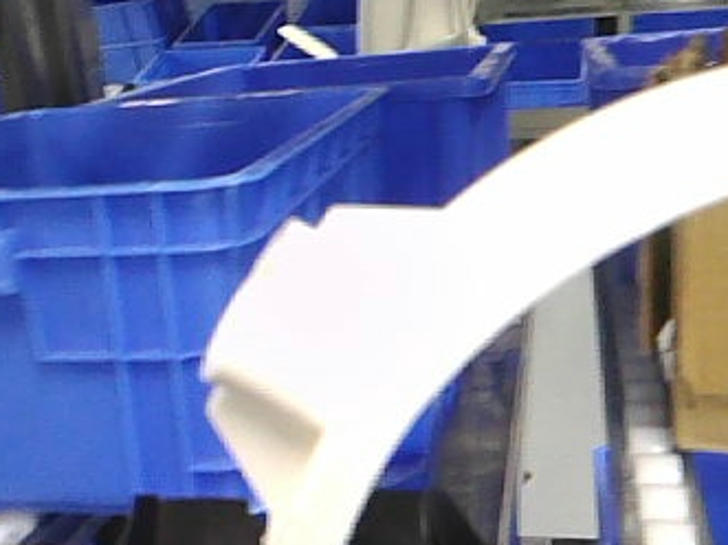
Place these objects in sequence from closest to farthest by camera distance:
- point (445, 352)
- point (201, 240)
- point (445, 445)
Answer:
1. point (445, 352)
2. point (201, 240)
3. point (445, 445)

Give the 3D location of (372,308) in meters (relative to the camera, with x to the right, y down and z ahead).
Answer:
(0.001, 0.003, 0.098)

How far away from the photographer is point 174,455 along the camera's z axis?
0.51m

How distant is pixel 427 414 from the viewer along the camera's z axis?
0.58 m

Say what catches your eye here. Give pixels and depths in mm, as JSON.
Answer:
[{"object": "handled bin", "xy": [29, 293], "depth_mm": 496}, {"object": "white curved pipe", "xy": [577, 192], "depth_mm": 99}]

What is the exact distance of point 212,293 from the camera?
19.28 inches

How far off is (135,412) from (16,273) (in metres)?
0.09

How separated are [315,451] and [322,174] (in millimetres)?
515

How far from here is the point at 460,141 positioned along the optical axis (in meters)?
0.93

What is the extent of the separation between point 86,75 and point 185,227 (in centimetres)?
55.3

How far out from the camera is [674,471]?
54.6 centimetres

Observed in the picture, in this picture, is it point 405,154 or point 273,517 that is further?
point 405,154

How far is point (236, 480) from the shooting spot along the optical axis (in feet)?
1.67

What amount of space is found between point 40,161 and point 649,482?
58.1 cm

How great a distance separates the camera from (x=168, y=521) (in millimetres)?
107

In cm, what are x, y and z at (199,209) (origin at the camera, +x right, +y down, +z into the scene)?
(-7.3, -2.8, 47.3)

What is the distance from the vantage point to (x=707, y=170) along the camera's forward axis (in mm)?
99

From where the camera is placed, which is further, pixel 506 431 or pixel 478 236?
pixel 506 431
